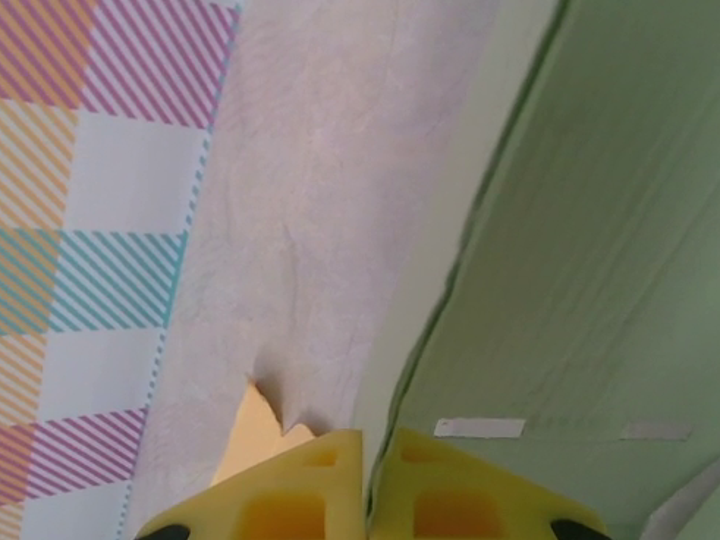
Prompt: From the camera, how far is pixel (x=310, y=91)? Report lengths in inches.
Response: 11.7 inches

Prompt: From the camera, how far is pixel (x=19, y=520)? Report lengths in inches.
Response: 20.1 inches

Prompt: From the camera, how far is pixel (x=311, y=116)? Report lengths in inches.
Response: 11.7 inches

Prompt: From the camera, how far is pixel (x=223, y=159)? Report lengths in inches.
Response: 14.8 inches

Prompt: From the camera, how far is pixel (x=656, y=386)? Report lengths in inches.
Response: 4.3 inches

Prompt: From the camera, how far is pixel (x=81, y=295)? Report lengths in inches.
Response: 17.1 inches

